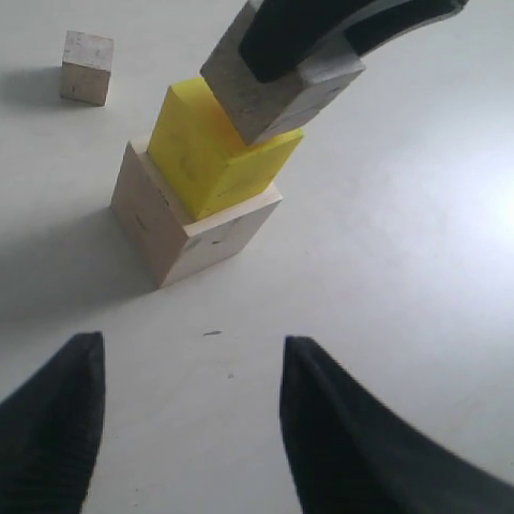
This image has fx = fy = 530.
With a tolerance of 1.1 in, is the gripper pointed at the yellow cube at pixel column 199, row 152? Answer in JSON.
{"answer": true}

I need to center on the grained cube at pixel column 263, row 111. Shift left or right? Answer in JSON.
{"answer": "right"}

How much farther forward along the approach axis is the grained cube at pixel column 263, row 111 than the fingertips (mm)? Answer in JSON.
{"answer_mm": 153}

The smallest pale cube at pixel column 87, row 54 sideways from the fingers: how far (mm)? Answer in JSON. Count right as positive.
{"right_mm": -88}

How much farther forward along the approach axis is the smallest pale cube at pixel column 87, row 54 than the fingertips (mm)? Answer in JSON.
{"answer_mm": 350}

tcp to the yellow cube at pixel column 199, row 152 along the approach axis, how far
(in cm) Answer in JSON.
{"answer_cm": 18.9}

